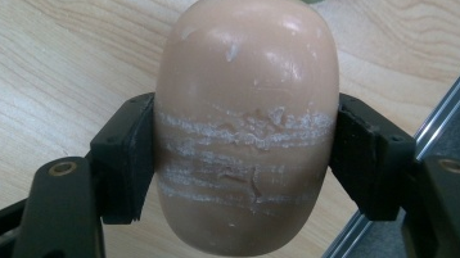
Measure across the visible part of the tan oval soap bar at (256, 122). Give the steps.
Physical size ≈ 4.9 cm
Endpoints: (154, 122), (334, 122)
Apparent size = 334 - 154 = 180 px
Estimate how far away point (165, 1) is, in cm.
13.6
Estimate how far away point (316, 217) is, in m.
0.173
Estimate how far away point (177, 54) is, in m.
0.069
